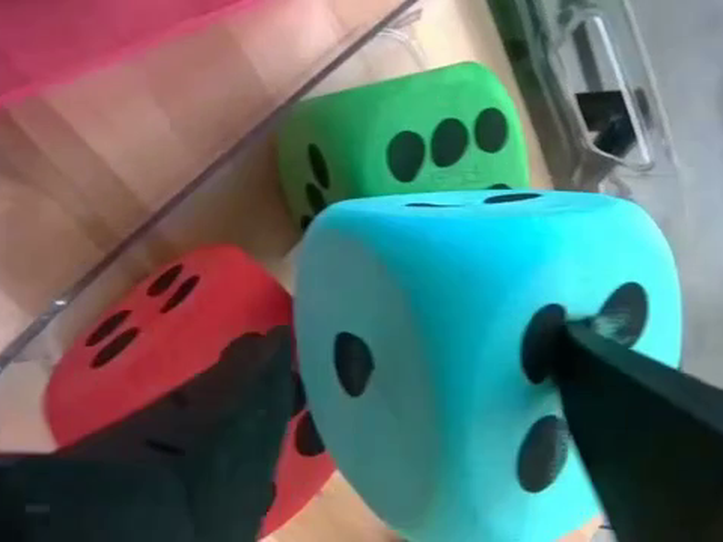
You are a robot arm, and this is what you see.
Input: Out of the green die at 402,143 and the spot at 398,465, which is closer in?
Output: the spot at 398,465
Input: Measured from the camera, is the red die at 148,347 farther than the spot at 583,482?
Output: yes
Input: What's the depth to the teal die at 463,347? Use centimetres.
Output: 9.4 centimetres
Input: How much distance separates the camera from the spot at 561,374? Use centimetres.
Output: 9.8 centimetres
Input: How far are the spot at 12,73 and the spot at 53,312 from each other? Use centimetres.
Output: 8.9 centimetres
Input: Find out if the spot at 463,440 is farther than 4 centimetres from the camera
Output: yes
